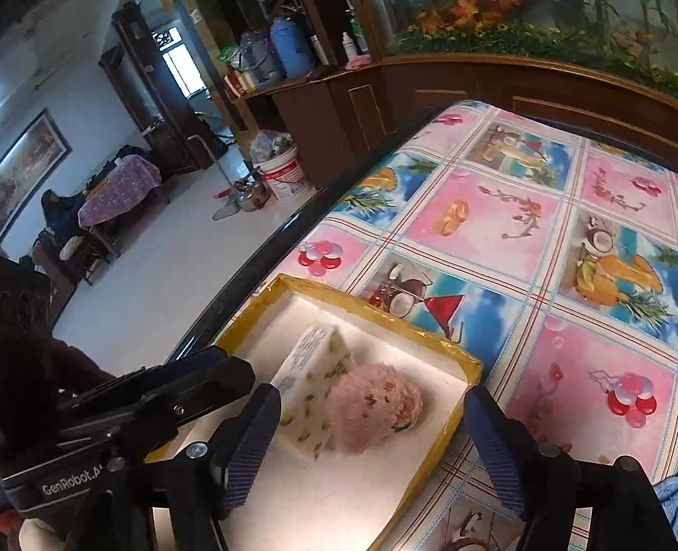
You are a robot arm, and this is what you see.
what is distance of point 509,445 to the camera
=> 0.071 m, roughly.
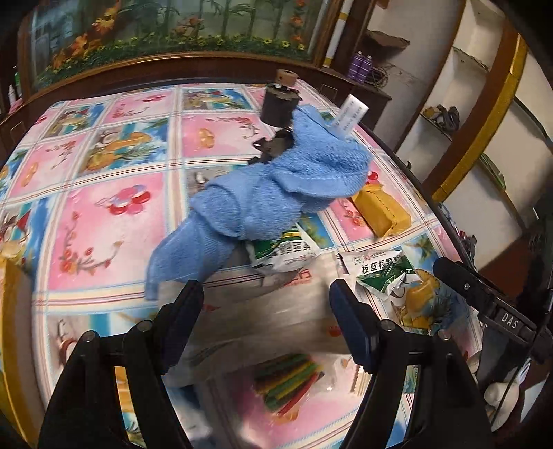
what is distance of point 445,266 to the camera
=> 0.125 m, roughly.
